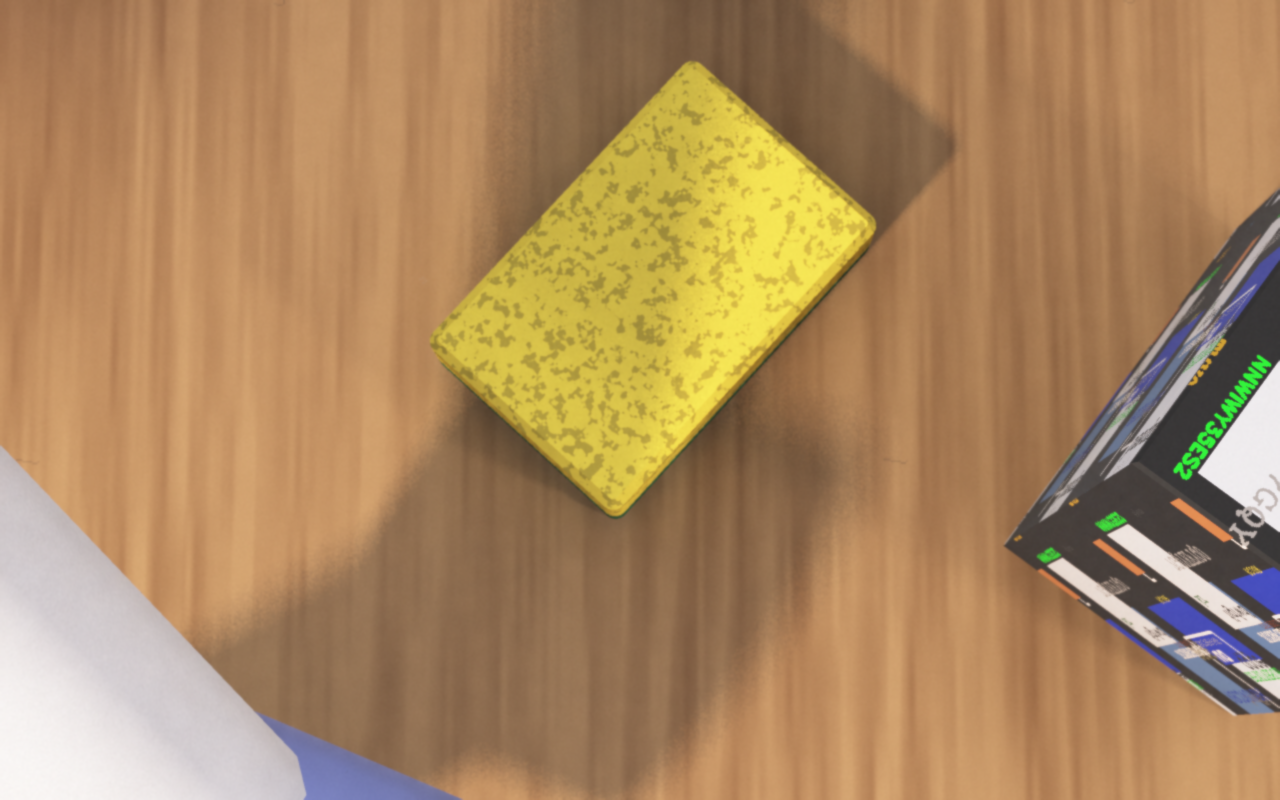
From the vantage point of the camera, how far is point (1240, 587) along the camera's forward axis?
458mm

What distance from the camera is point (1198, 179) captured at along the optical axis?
608 mm

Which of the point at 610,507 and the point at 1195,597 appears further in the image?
the point at 610,507

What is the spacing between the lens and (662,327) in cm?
57.9

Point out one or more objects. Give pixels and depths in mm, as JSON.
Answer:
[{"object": "sponge", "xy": [653, 289], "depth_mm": 581}]

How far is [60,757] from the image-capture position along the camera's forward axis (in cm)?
44.0

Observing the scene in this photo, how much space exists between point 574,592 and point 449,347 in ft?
0.209

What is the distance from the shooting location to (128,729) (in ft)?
1.467

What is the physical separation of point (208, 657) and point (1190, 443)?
0.842ft

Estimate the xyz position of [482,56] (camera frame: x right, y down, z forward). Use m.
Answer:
(-0.037, -0.080, 0.615)

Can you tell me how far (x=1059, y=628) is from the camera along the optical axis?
1.953ft

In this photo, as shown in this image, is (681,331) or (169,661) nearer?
(169,661)

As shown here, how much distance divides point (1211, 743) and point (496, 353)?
18.1 centimetres

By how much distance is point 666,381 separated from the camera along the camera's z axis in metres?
0.578

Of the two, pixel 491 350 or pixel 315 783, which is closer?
pixel 315 783

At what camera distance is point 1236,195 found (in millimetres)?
608

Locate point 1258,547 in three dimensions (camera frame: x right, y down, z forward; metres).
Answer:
(0.099, 0.024, 0.425)

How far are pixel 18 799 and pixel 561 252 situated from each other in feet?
0.623
